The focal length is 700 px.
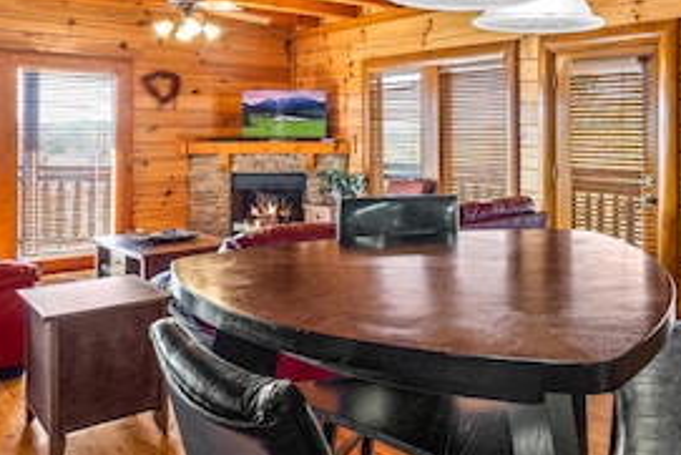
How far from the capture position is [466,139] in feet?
18.2

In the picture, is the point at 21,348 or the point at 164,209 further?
the point at 164,209

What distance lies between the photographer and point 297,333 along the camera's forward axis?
47.7 inches

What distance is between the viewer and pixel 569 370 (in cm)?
95

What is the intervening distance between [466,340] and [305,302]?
15.1 inches

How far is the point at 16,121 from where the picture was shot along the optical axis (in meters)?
6.53

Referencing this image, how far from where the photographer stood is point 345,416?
1912 millimetres

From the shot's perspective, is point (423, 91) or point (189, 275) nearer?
point (189, 275)

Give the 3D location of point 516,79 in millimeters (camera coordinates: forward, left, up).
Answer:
(4922, -1304, 1090)

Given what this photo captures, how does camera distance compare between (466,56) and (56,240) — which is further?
(56,240)

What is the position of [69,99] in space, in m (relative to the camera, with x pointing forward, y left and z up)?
(6.75, 2.33, 1.20)

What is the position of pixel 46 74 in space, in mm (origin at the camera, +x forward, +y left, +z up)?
(6616, 2480, 1391)

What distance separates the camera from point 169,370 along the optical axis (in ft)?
3.94

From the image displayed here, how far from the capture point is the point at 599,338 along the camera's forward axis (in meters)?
1.05

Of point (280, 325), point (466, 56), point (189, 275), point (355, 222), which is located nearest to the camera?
point (280, 325)

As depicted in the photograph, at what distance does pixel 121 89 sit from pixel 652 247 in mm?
5004

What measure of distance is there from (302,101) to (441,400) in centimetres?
542

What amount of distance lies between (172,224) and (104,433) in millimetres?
3936

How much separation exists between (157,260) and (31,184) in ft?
7.64

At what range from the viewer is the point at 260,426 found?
1030mm

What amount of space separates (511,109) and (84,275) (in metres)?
4.09

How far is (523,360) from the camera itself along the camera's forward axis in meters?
0.99

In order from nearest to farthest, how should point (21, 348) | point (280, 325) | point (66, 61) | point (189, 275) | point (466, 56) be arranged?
point (280, 325) → point (189, 275) → point (21, 348) → point (466, 56) → point (66, 61)
